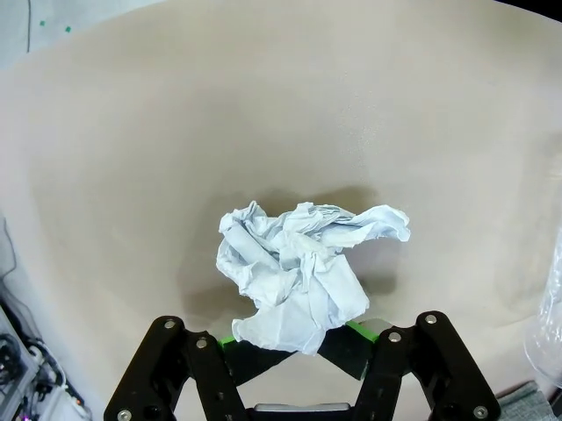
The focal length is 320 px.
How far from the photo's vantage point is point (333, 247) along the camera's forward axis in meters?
0.111

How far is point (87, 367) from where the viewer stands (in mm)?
155

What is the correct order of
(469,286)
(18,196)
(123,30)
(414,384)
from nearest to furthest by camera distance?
(123,30), (18,196), (469,286), (414,384)

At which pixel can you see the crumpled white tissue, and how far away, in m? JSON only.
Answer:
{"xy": [299, 273], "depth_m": 0.109}

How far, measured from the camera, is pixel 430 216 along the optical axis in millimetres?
127

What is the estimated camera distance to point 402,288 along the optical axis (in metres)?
0.140

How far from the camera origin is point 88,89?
9.9 centimetres

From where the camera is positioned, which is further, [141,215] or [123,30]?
[141,215]

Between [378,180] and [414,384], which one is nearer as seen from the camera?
[378,180]

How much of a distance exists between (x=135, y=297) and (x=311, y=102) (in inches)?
4.52

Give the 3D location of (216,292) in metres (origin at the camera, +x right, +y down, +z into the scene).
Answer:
(-0.029, 0.034, 0.135)

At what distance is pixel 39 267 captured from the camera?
0.127 m

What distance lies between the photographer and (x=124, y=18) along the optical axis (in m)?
0.090

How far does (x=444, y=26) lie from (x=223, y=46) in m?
0.084

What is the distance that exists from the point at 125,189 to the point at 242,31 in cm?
7.5

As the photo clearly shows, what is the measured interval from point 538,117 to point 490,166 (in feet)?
0.128

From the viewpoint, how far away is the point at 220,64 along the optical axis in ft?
0.329

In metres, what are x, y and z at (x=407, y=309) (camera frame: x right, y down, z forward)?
(0.062, 0.047, 0.146)
